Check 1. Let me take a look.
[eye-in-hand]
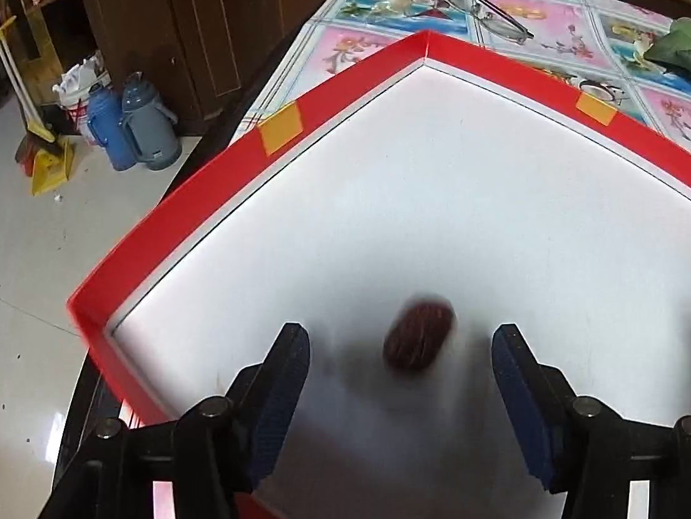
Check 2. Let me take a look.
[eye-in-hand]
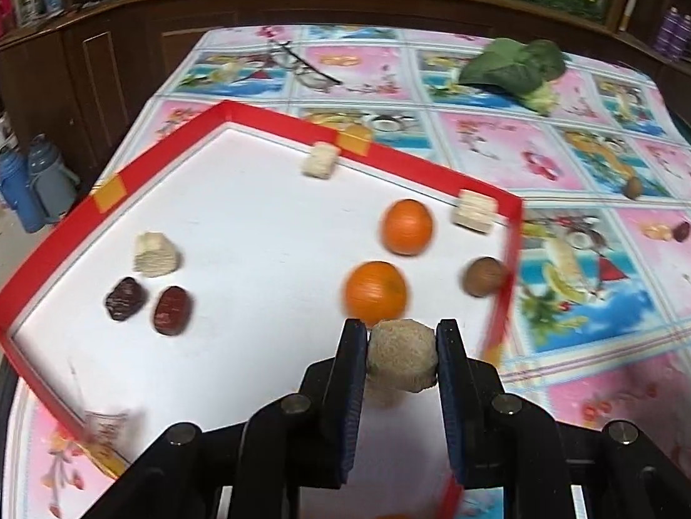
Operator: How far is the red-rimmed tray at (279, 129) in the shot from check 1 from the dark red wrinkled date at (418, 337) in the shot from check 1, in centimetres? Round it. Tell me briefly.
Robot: 11 cm
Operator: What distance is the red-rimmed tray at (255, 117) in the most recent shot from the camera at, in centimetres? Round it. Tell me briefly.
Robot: 28 cm.
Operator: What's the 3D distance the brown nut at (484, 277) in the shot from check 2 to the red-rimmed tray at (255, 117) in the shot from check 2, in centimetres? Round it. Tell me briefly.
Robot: I'd say 21 cm.
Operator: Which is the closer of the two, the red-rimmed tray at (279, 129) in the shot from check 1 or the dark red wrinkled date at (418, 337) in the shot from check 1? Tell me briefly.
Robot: The dark red wrinkled date is the nearer one.
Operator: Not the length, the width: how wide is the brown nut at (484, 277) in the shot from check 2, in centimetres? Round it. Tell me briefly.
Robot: 2 cm wide.
